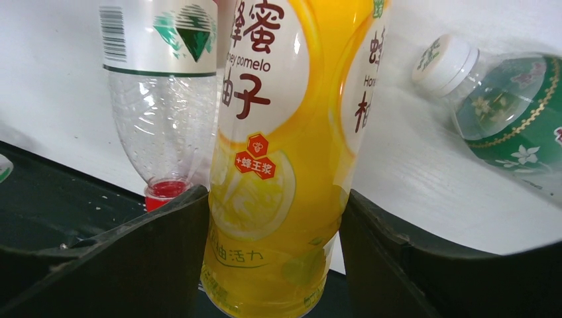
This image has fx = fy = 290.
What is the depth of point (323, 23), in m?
0.081
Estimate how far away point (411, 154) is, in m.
0.209
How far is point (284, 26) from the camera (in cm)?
8.2
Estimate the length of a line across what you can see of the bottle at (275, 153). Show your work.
Physical size: about 5.2 cm
Opposite edges: (215, 145), (355, 164)
Size in pixels = sqrt((355 - 215)^2 + (164 - 145)^2) = 141 px
